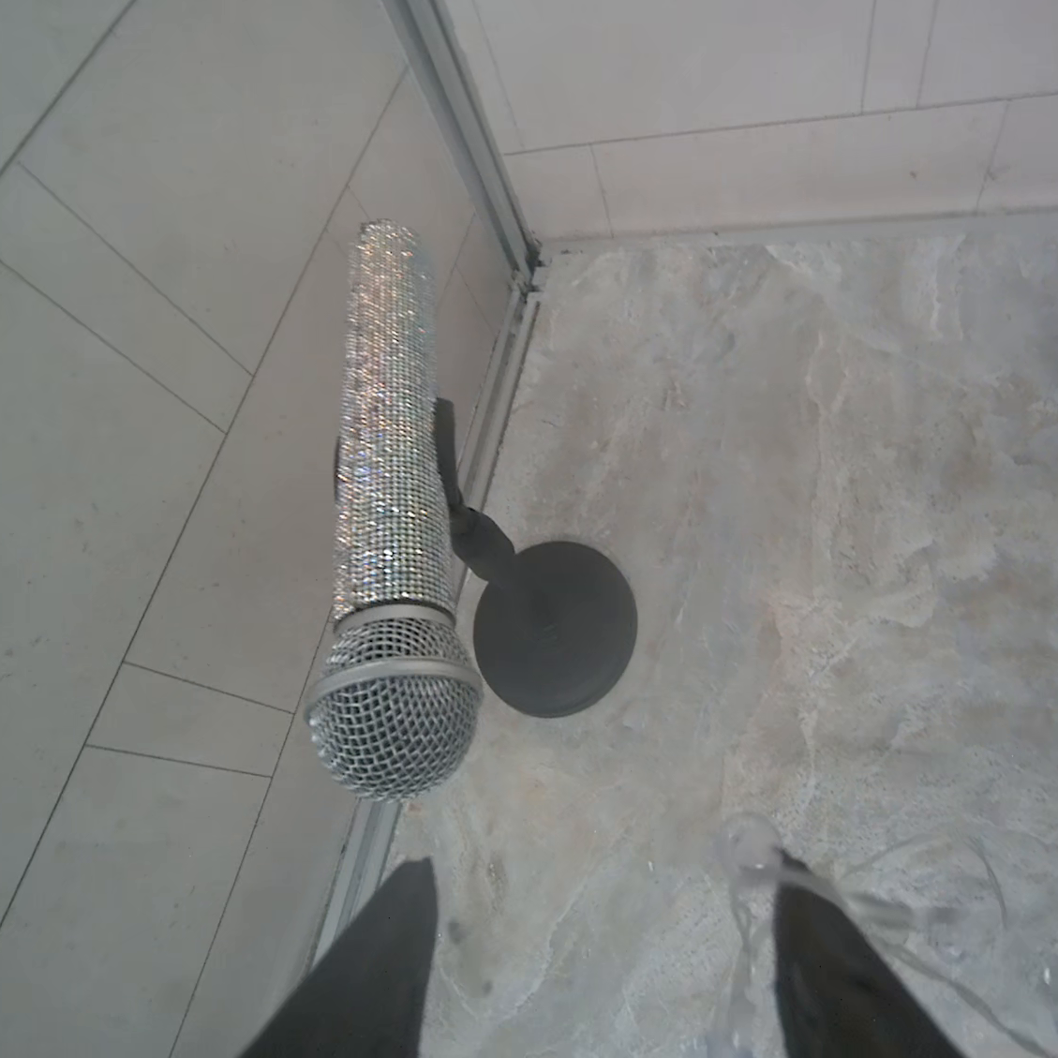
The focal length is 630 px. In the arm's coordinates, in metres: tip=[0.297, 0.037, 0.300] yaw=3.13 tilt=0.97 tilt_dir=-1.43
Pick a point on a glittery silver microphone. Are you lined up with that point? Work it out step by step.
Glittery silver microphone: at (391, 479)
Going straight down, the gripper lands at: (725, 874)
Gap right in the picture ~ -0.094 m
Gap up in the picture ~ 0.118 m
Picture right, in the arm's axes = (cos(yaw), sin(yaw)) = (cos(3.13), sin(3.13)) = (-1.000, 0.012)
Picture up, in the arm's axes = (-sin(yaw), cos(yaw)) = (-0.012, -1.000)
Move = gap right * picture right + gap up * picture up = -0.094 * (-1.000, 0.012) + 0.118 * (-0.012, -1.000) = (0.093, -0.119) m
New position = tip + move = (0.297, 0.037) + (0.093, -0.119) = (0.390, -0.082) m
Length of the move = sqrt(0.093**2 + (-0.119)**2) = 0.151 m
Lined up (within 0.02 m)? 0.151 >= 0.02, so no
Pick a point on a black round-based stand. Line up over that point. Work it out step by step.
Black round-based stand: at (554, 629)
Going straight down, the gripper lands at: (725, 874)
Gap right in the picture ~ -0.103 m
Gap up in the picture ~ 0.138 m
Picture right, in the arm's axes = (cos(yaw), sin(yaw)) = (cos(3.13), sin(3.13)) = (-1.000, 0.012)
Picture up, in the arm's axes = (-sin(yaw), cos(yaw)) = (-0.012, -1.000)
Move = gap right * picture right + gap up * picture up = -0.103 * (-1.000, 0.012) + 0.138 * (-0.012, -1.000) = (0.101, -0.139) m
New position = tip + move = (0.297, 0.037) + (0.101, -0.139) = (0.398, -0.102) m
Length of the move = sqrt(0.101**2 + (-0.139)**2) = 0.172 m
Already lined up (within 0.02 m)? 0.172 >= 0.02, so no
